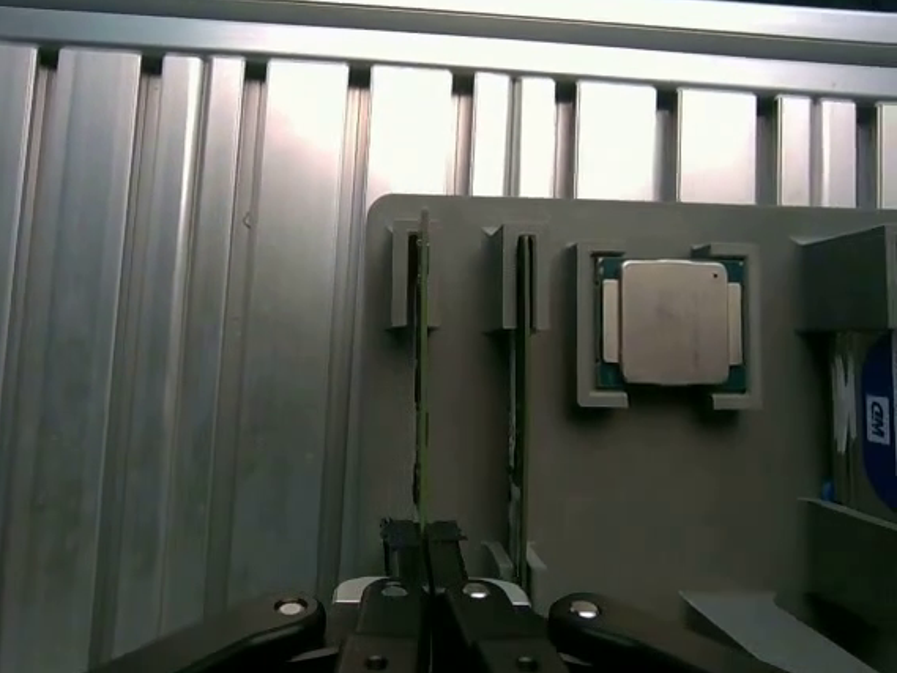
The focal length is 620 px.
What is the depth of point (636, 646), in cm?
9.1
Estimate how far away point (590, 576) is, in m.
0.217
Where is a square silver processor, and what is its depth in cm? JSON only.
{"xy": [673, 300], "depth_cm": 21.1}
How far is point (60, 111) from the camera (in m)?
0.234
